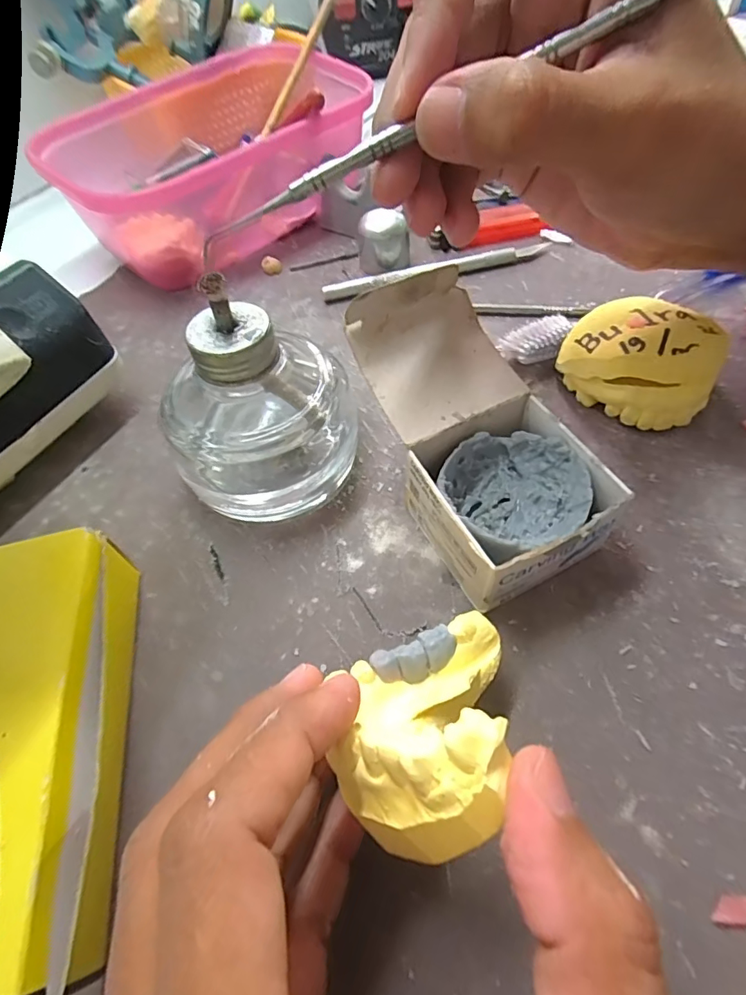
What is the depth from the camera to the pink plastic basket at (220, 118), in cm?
31.8
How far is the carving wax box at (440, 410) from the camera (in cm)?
17.6
